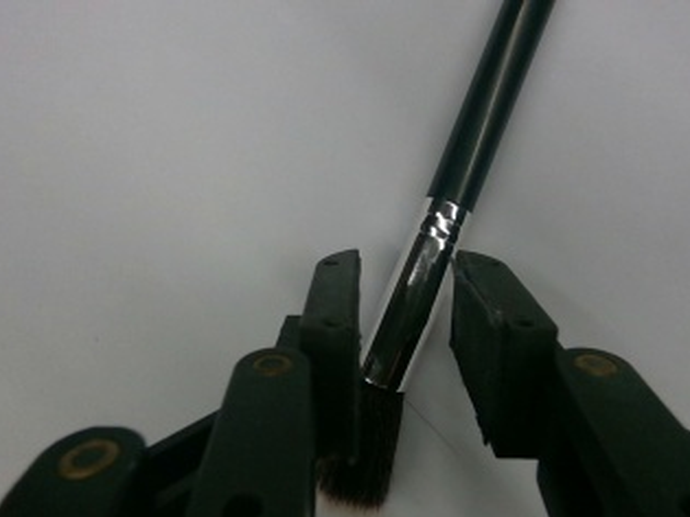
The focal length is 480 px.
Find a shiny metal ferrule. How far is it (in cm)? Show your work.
Location: (401, 329)
Edge pixels: (379, 387), (448, 202)
Apparent size = √((448 − 379)² + (387 − 202)²) = 197 px
Physical size ≈ 4.5 cm
Distance from the camera = focal length × physical size ÷ apparent size = 480 × 4.5 ÷ 197 = 11.0 cm
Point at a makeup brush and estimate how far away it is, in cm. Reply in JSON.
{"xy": [353, 483], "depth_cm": 9.6}
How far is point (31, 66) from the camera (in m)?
0.121
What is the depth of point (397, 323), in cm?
10.8
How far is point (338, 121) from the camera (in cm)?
12.0
